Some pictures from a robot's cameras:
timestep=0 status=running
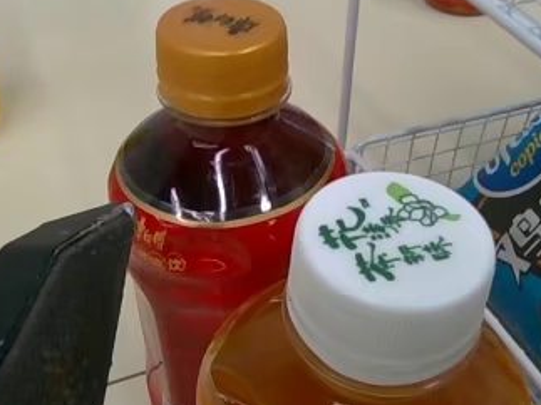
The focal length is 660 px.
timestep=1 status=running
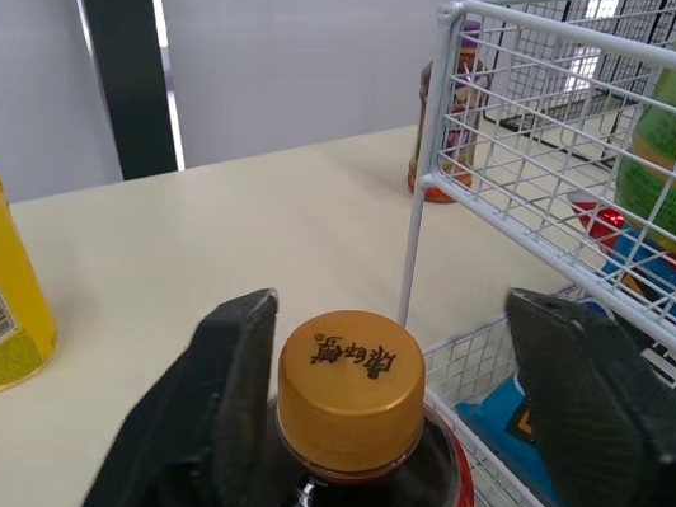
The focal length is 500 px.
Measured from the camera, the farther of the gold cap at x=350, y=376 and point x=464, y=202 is point x=464, y=202.
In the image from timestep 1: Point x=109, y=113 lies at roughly 61.6 centimetres from the camera.
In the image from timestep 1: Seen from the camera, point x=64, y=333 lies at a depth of 32.4 centimetres.
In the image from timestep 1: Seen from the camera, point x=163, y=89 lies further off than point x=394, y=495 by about 53.6 centimetres.
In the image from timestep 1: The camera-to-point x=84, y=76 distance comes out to 67.0 centimetres.
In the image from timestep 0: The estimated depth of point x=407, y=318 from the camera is 8.8 centimetres.
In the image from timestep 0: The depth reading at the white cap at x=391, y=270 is 9.1 centimetres.
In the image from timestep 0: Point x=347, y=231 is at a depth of 9.7 centimetres.
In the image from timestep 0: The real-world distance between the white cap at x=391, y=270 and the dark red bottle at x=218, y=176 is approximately 7.3 centimetres.
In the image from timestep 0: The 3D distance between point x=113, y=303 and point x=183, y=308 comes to 7.6 centimetres.
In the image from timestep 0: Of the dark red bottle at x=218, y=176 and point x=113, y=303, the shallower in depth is point x=113, y=303.
